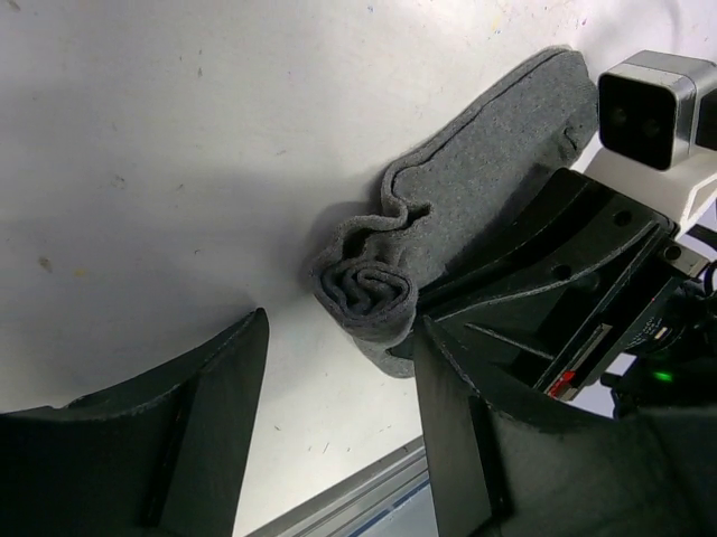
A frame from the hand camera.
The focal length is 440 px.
If you measured from the camera, how much farther would point (298, 109) be than point (120, 489)?
a. 64 mm b. 135 mm c. 15 mm d. 31 mm
-> a
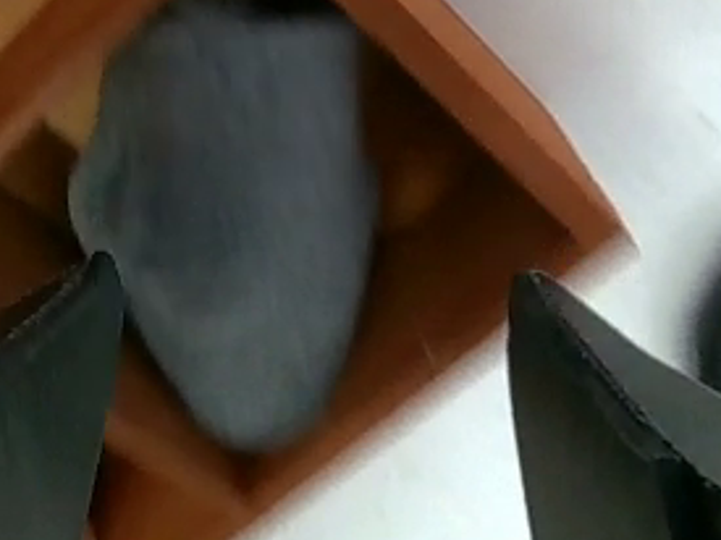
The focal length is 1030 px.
If you measured from the camera, how much farther would point (635, 268) be than point (554, 179)?
a. 77 mm b. 39 mm
-> a
